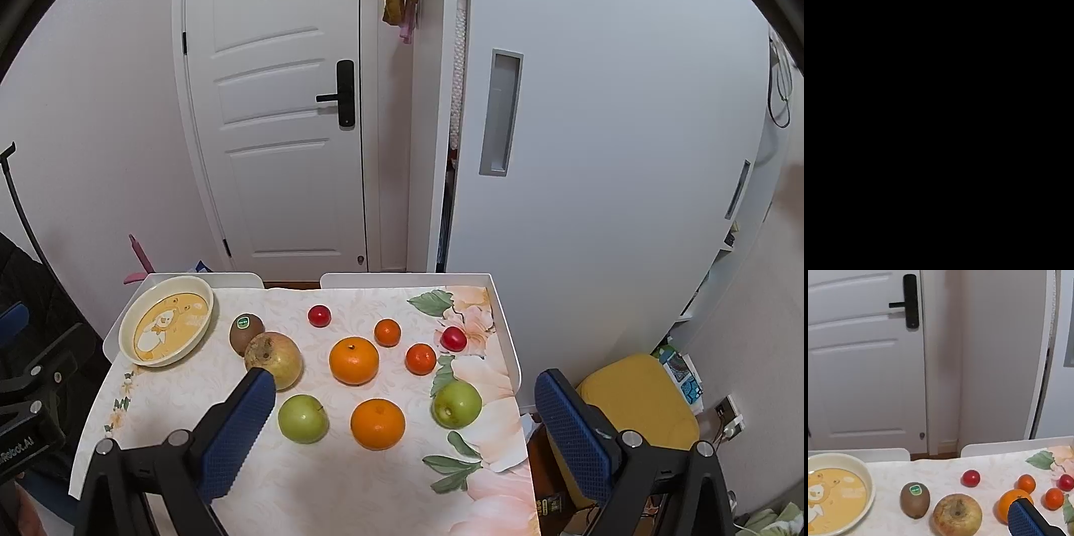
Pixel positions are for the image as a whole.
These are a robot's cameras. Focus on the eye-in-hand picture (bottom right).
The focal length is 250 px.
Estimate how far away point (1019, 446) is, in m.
0.479
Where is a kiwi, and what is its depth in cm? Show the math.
Pixel: (914, 500)
Opposite edges: (915, 482), (915, 519)
Apparent size = 519 - 482 = 37 px
Real size ~ 6.1 cm
Distance from the camera = focal length * real size / apparent size = 250 * 6.1 / 37 = 41.2 cm
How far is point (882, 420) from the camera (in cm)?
147.2
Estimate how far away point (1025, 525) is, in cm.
9.0
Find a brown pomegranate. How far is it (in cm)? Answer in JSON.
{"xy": [957, 516], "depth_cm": 32.5}
